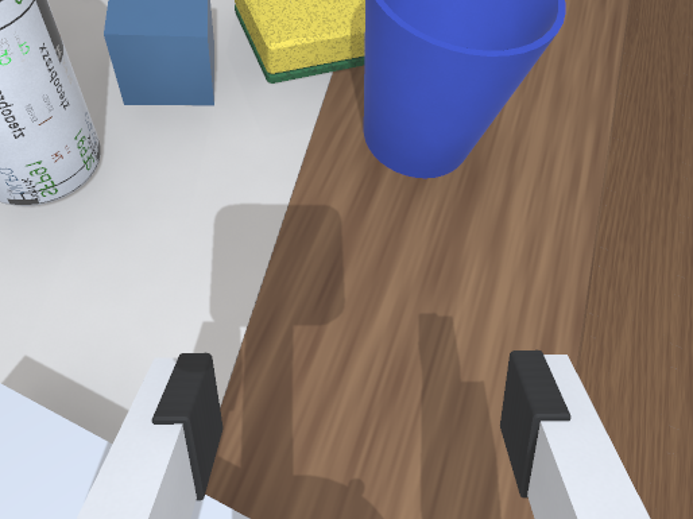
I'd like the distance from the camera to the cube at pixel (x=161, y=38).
approx. 25cm

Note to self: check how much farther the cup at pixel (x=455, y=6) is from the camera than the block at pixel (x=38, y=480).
approx. 10cm

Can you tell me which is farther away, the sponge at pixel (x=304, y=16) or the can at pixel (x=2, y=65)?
the sponge

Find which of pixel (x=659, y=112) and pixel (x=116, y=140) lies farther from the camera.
pixel (x=659, y=112)

